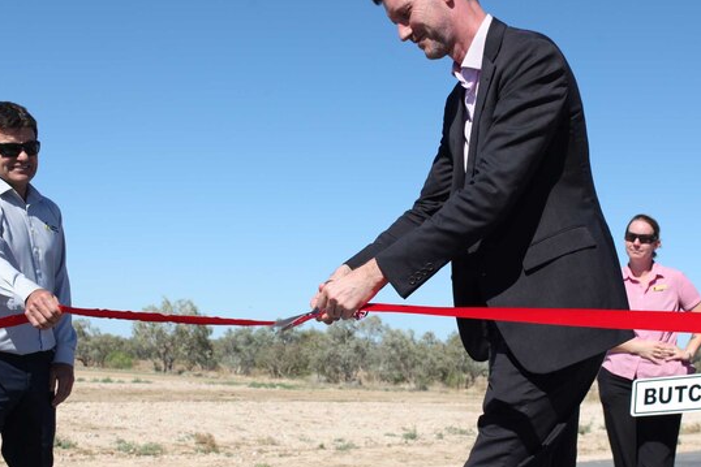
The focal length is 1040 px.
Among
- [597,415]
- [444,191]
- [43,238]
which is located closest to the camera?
[444,191]

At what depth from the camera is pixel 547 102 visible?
3.08 metres

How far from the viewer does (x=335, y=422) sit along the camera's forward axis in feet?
91.0

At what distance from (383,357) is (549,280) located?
71719 millimetres

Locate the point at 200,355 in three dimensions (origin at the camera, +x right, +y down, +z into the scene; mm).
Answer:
(-10882, 8894, 76522)

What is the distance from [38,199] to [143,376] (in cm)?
5089

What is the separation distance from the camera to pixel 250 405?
106 ft

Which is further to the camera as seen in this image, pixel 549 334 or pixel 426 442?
pixel 426 442

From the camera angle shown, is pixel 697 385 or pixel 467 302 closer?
pixel 467 302

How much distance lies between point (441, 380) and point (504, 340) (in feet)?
243

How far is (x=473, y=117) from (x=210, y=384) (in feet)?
154

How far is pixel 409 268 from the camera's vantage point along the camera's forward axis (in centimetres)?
304

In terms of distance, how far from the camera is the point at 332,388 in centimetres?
5520

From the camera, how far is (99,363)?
2982 inches

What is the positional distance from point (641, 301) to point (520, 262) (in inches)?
165

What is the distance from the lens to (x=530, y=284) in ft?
10.1

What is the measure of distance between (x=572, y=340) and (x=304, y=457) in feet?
48.8

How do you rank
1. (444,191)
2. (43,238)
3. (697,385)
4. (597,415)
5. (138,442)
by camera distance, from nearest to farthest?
(444,191) → (43,238) → (697,385) → (138,442) → (597,415)

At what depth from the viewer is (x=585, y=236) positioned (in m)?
3.11

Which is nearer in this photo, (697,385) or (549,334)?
(549,334)

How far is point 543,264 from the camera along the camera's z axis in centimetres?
307

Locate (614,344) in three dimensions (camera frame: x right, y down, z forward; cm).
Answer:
(78, 33, 305)

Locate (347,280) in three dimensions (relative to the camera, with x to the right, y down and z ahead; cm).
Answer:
(-1, 14, 307)
